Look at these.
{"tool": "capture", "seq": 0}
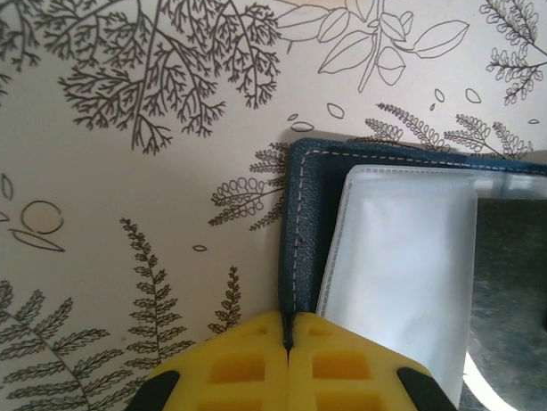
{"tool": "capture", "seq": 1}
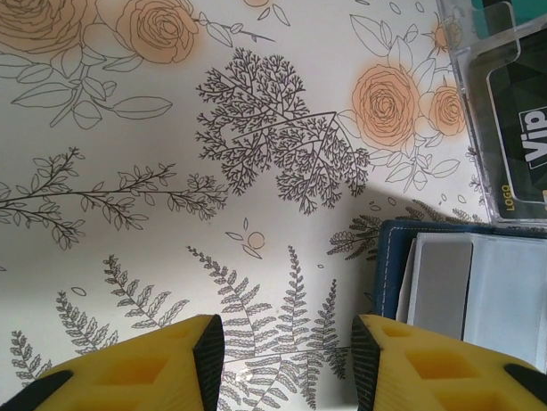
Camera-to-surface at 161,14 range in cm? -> Roughly 13 centimetres
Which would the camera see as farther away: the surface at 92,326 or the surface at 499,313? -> The surface at 499,313
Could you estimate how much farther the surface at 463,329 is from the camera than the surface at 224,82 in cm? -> Roughly 4 centimetres
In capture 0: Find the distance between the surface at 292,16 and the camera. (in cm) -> Roughly 8 centimetres
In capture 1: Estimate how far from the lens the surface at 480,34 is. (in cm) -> Roughly 19 centimetres
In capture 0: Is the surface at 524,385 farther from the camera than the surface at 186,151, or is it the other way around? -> The surface at 524,385
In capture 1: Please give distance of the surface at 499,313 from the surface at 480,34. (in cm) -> Roughly 16 centimetres
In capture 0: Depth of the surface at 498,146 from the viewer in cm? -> Roughly 11 centimetres
